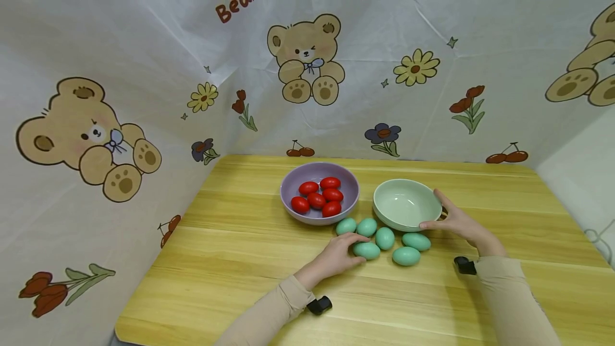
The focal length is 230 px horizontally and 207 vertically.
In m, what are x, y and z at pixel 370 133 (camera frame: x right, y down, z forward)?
(0.192, -0.130, 0.662)

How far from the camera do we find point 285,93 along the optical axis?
0.60 metres

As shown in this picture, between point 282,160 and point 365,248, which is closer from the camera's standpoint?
point 365,248

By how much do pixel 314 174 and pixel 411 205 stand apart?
0.26 metres

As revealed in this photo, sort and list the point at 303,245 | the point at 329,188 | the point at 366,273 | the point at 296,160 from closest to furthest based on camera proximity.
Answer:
the point at 366,273 → the point at 303,245 → the point at 329,188 → the point at 296,160

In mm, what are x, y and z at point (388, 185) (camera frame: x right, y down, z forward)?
(214, 37, 578)

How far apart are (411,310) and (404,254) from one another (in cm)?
11.2

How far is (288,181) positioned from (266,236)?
16.8cm

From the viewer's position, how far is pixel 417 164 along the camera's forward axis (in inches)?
27.87

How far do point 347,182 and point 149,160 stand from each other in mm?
472

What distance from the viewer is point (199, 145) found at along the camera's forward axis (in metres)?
0.68

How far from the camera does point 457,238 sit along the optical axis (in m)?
0.53

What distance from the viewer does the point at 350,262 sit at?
0.45m

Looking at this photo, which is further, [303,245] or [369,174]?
[369,174]

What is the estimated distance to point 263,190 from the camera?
69.0cm

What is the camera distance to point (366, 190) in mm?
645

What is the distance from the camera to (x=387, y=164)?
0.72 meters

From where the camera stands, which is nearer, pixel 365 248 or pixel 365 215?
pixel 365 248

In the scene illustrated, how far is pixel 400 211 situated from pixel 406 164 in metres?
0.22

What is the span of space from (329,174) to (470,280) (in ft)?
1.31

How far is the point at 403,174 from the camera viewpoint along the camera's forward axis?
67.6cm

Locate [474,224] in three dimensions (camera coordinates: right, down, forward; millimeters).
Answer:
(323, 109, 430)

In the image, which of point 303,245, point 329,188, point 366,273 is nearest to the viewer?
point 366,273
